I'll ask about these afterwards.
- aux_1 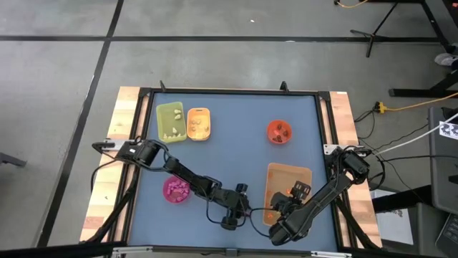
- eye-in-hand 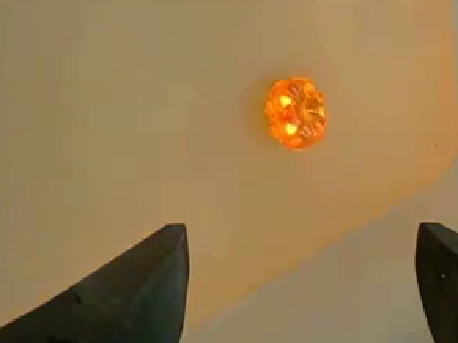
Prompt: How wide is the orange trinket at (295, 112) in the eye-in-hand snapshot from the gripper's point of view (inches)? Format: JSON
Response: {"value_in": 0.8}

